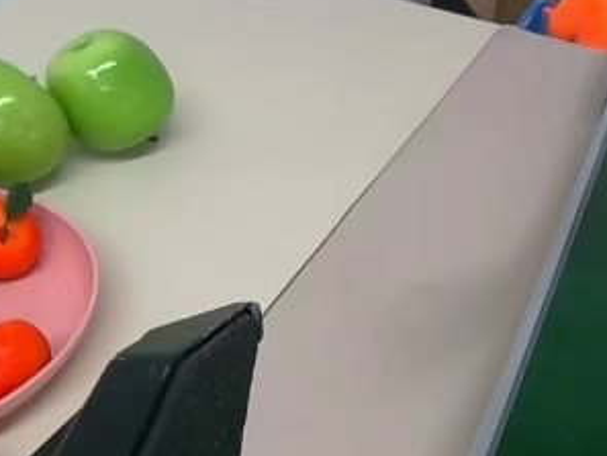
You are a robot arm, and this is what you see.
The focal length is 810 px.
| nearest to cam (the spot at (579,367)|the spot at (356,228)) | the spot at (579,367) |
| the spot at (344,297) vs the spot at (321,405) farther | the spot at (344,297) |
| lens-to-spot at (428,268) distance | 46.1 cm |
